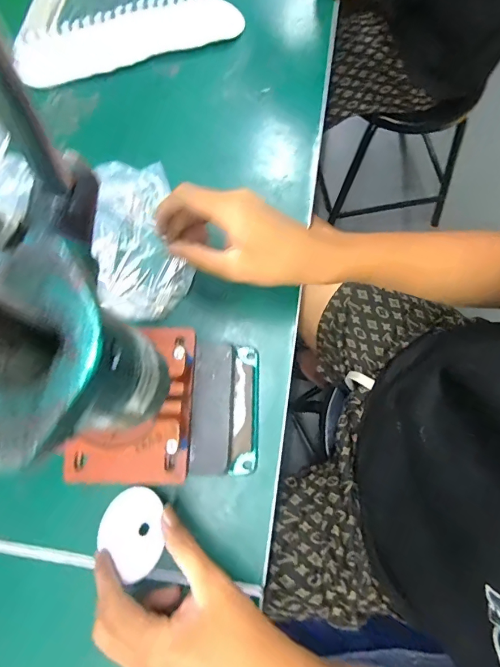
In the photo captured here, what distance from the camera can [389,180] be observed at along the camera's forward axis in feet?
4.664

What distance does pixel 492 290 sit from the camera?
0.372 metres

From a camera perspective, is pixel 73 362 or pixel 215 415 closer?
pixel 73 362

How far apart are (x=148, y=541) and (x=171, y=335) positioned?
0.161 m

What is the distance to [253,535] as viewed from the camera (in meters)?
0.364

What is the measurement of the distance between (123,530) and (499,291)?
387 millimetres

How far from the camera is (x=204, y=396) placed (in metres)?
0.323

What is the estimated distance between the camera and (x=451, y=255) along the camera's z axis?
0.375 m

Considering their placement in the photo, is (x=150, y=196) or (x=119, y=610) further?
(x=150, y=196)

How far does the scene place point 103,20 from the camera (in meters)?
0.451

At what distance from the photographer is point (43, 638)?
0.509m

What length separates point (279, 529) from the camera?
0.528 meters

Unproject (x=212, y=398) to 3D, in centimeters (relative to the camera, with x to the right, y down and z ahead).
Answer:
(-2.9, 5.0, 32.3)

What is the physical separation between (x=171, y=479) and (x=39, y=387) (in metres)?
0.207

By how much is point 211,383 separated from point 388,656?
518mm

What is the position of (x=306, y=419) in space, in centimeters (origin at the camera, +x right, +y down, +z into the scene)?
(13.0, 19.2, 94.3)

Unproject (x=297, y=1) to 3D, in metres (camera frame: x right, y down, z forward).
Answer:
(0.062, -0.435, 0.499)

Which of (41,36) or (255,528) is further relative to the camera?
(41,36)

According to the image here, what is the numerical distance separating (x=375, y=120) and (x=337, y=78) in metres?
0.127

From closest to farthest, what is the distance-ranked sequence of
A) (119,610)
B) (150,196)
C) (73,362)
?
(73,362) < (119,610) < (150,196)

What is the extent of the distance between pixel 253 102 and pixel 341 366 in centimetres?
36.6

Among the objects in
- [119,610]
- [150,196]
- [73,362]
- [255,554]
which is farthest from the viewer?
[150,196]

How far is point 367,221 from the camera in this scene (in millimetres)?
1183
